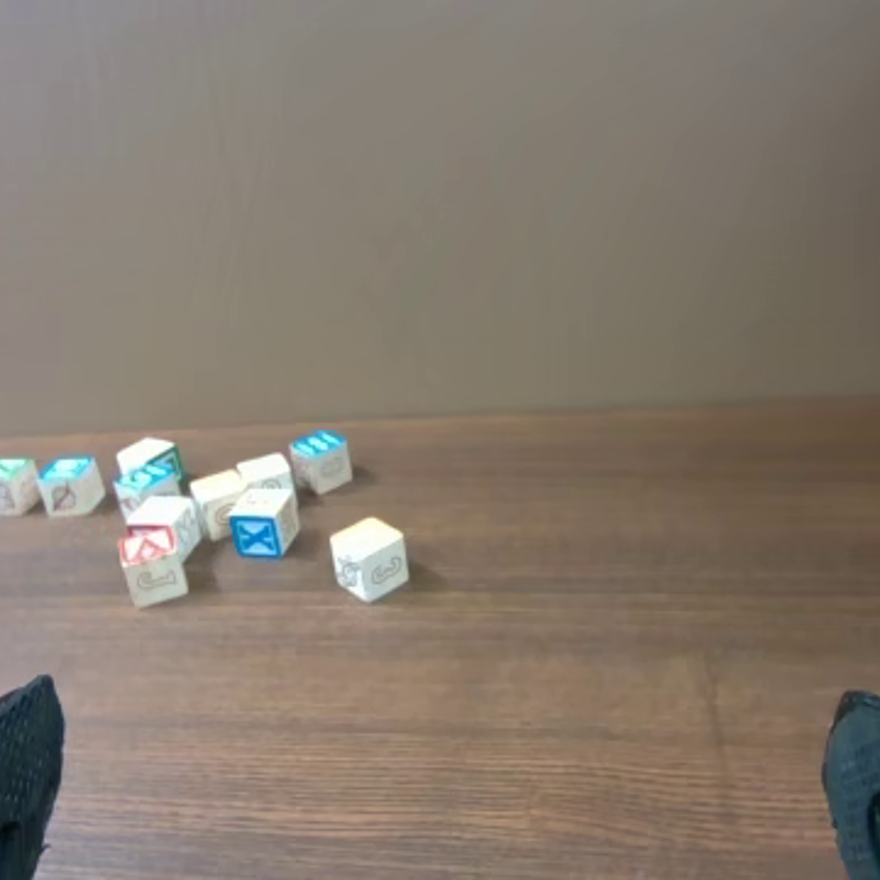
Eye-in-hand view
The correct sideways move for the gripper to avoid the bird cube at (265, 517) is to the right.
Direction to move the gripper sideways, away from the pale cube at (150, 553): right.
